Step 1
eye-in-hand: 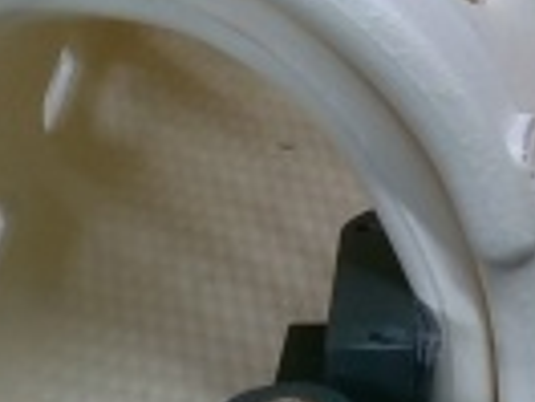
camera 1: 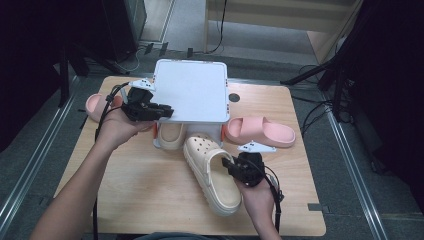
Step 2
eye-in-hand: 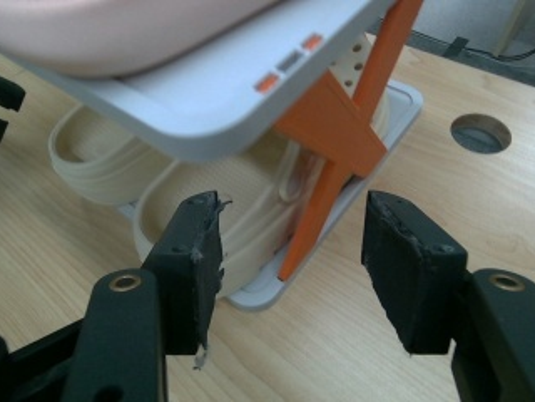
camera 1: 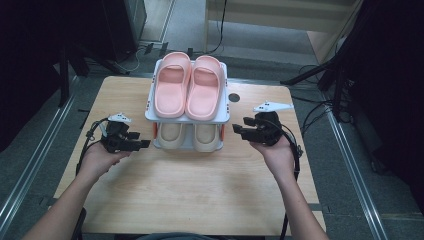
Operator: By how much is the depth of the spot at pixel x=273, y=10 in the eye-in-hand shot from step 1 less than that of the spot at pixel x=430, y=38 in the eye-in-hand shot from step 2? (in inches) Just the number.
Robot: 54.1
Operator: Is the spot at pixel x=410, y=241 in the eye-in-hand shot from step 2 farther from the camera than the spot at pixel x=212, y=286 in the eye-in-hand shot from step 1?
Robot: No
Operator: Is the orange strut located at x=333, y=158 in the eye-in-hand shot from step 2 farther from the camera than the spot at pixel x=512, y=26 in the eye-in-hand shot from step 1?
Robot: Yes
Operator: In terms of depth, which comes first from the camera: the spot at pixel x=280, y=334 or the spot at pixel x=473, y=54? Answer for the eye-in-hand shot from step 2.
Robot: spot at pixel x=280, y=334
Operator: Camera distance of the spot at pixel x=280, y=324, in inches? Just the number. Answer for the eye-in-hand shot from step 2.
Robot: 9.7
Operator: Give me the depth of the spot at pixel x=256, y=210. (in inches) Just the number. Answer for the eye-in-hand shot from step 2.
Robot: 8.6
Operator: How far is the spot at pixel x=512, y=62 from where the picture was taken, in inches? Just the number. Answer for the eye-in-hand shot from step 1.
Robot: 4.5
